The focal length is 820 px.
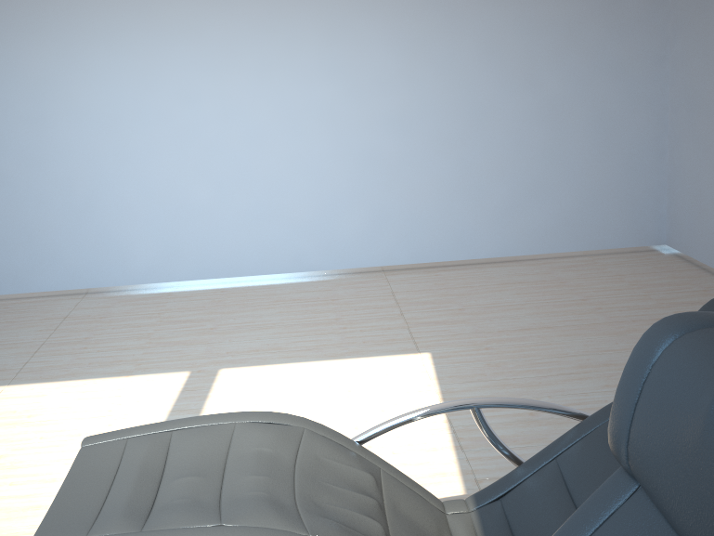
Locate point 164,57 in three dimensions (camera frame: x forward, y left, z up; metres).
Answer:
(6.11, 1.45, 1.59)

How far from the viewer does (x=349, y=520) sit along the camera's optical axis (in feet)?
6.80

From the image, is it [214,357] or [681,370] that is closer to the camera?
[681,370]

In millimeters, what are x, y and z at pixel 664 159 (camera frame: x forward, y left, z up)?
(6617, -2437, 865)

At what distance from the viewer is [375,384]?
4.41 meters

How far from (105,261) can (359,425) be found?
332 cm

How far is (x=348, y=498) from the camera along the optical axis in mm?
2178

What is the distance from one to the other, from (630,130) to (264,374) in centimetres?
369

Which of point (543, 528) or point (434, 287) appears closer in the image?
point (543, 528)

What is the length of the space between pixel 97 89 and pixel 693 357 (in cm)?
563

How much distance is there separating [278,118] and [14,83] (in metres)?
2.00

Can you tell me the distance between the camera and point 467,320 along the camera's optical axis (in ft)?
17.6

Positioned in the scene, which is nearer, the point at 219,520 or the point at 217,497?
the point at 219,520

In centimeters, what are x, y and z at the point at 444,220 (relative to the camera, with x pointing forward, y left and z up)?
(660, -69, 38)

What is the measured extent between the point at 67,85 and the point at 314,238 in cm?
222

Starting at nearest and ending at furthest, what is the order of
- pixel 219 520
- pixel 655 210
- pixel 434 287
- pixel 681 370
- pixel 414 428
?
pixel 681 370, pixel 219 520, pixel 414 428, pixel 434 287, pixel 655 210

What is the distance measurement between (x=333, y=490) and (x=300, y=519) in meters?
0.25

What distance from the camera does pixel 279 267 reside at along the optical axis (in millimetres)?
6583

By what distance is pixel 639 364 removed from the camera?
4.59ft

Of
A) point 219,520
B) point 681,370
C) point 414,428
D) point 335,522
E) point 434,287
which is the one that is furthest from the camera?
point 434,287

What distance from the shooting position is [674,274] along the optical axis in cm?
610

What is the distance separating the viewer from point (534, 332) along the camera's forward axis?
5.07 metres

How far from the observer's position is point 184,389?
176 inches
